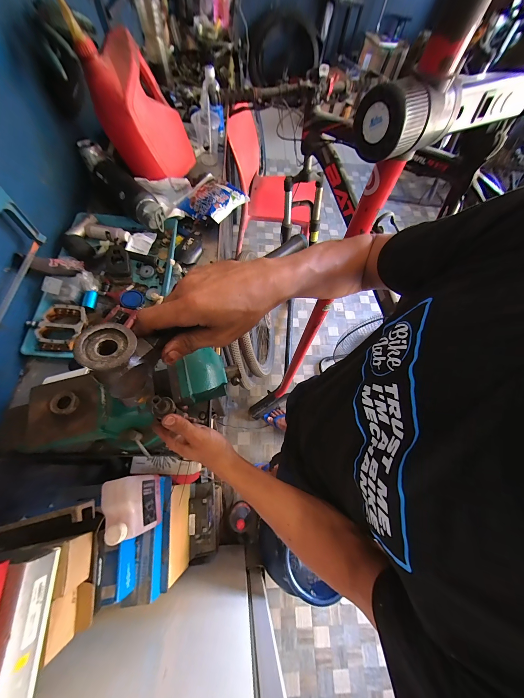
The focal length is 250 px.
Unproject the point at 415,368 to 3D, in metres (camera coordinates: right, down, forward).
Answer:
(0.130, 0.016, 0.209)

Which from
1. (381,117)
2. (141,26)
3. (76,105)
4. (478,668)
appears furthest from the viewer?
(141,26)

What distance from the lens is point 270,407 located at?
1354 mm

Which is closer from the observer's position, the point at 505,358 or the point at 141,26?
the point at 505,358

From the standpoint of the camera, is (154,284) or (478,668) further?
(154,284)

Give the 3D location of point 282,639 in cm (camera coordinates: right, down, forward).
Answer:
(8.5, 121.2, 103.2)

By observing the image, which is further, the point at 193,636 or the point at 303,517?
the point at 193,636

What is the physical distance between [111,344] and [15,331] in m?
0.561

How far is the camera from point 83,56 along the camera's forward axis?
1.866 ft

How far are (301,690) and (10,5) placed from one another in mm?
2262

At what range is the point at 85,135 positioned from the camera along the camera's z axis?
730 millimetres

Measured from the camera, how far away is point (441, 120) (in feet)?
1.008

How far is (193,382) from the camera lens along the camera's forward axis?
0.391 m

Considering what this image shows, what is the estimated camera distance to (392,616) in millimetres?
230

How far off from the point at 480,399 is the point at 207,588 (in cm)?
95.2

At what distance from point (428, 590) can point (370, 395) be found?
0.490 feet

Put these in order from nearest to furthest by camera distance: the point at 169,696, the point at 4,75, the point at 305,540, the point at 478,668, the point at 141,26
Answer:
the point at 478,668
the point at 305,540
the point at 169,696
the point at 4,75
the point at 141,26

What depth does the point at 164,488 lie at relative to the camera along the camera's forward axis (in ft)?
2.414

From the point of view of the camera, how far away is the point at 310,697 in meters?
0.982

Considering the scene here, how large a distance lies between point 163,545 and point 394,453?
28.84 inches

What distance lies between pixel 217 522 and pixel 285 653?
2.024 feet

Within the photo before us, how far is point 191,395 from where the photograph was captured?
38.5 cm

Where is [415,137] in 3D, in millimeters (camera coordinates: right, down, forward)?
(173, -240, 280)
